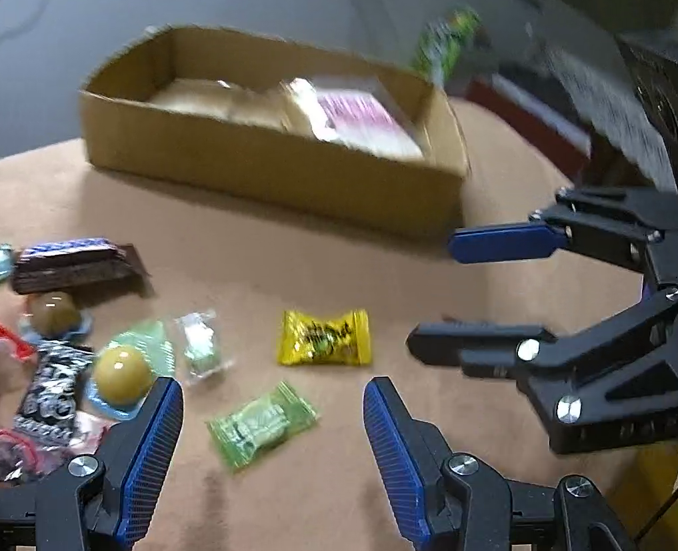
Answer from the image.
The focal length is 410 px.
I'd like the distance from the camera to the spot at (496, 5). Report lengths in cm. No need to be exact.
Roughly 86 cm.
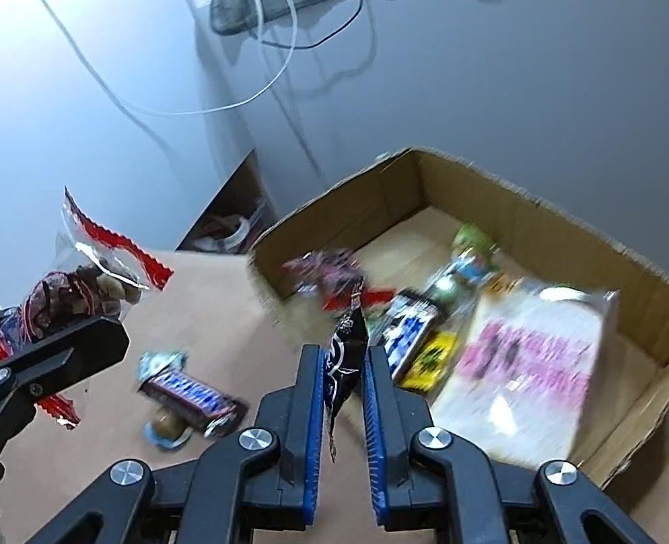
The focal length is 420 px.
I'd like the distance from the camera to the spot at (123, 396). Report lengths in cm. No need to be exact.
Roughly 32 cm.
